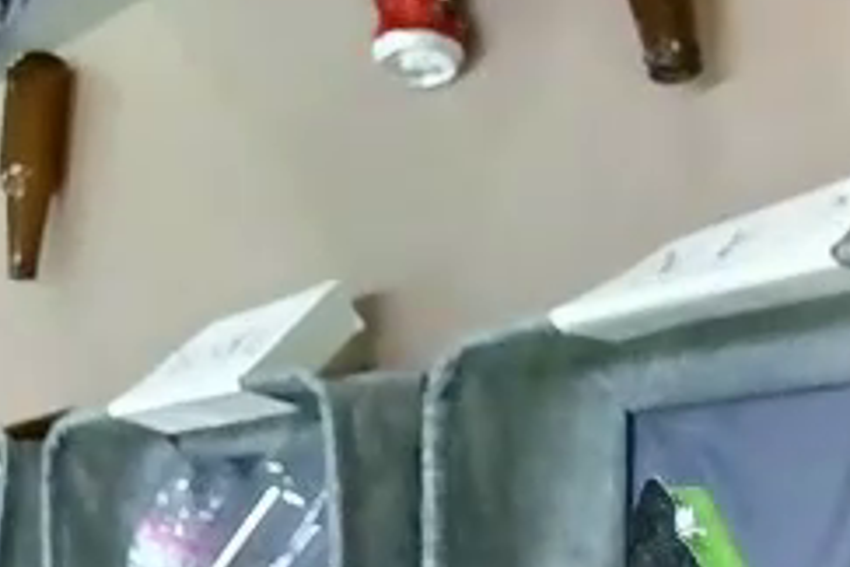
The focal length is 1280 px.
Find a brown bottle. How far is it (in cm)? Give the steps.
Location: (40, 85)
Edge pixels: (24, 279), (43, 52)
Span in the image = √((43 − 24)² + (279 − 52)²) = 228 px
True span ≈ 19.0 cm
Distance = focal length × true span / span in the image = 1280 × 19.0 / 228 = 106.7 cm
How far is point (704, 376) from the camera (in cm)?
52.9
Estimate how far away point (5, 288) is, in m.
1.11
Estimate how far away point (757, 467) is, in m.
0.51
